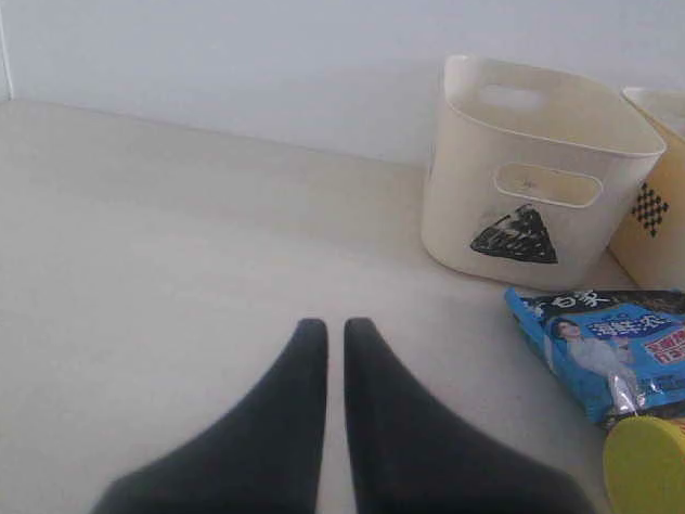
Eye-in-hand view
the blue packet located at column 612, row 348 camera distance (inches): 13
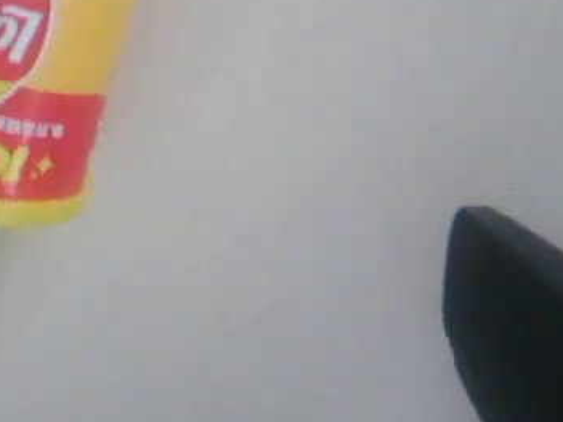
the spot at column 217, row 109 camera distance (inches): 10
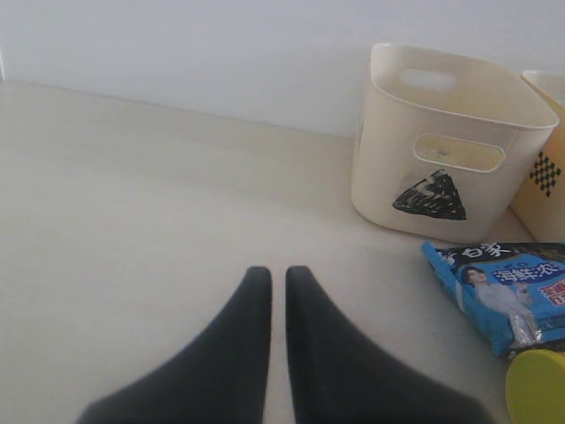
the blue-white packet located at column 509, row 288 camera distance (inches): 14
